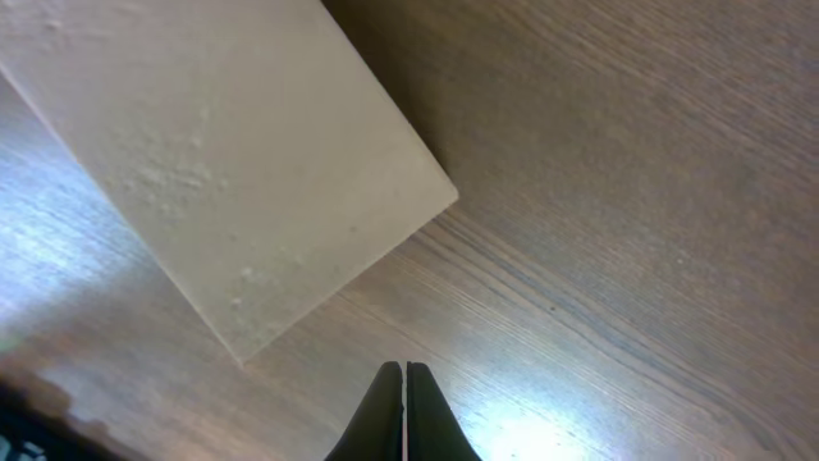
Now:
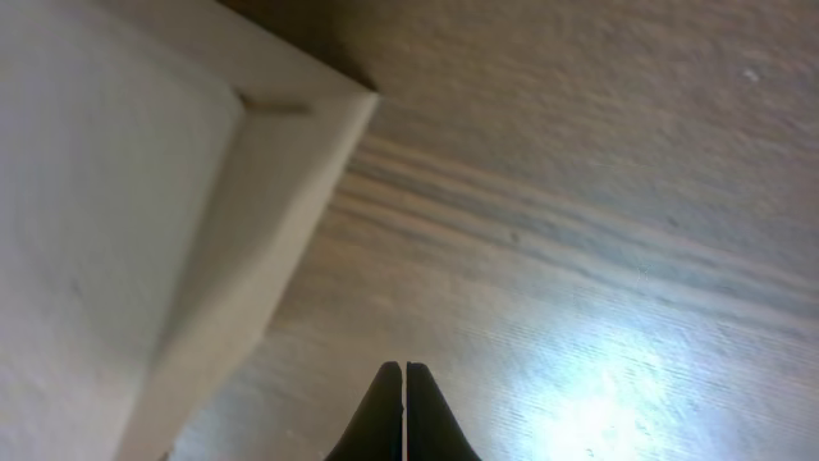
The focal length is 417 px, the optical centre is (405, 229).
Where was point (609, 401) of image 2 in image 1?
[577, 414]
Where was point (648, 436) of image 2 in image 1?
[592, 439]
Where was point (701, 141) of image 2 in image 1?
[653, 284]
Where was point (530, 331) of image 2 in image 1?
[545, 362]
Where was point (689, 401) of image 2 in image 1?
[618, 422]
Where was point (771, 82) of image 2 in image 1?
[687, 266]
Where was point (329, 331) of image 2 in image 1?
[427, 337]
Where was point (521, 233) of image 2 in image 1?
[556, 307]
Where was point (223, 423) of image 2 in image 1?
[326, 384]
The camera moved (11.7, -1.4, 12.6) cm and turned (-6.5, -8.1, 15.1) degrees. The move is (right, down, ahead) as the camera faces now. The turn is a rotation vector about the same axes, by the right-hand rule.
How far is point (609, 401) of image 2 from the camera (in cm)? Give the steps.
Match in image 1: (577, 414)
Lens distortion: small
With the camera's turn undone = (577, 414) rotated by (6.5, 8.1, -15.1) degrees = (681, 312)
Parallax in y = 312 - 401 = -89 px
Pixels from centre = 312 - 229 = 83 px
Depth = (focal length × move down - pixels from centre × move ahead) / parallax = (417 × (-1.4) - 83 × 12.6) / (-89) = (-583.8 - 1045.8) / (-89) = -1629.6 / (-89) = 18.3 cm
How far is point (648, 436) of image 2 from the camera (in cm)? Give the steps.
Match in image 1: (592, 439)
Lens distortion: small
With the camera's turn undone = (592, 439) rotated by (6.5, 8.1, -15.1) degrees = (703, 333)
Parallax in y = 333 - 436 = -103 px
Pixels from centre = 333 - 229 = 104 px
Depth = (focal length × move down - pixels from centre × move ahead) / parallax = (417 × (-1.4) - 104 × 12.6) / (-103) = (-583.8 - 1310.4) / (-103) = -1894.2 / (-103) = 18.4 cm
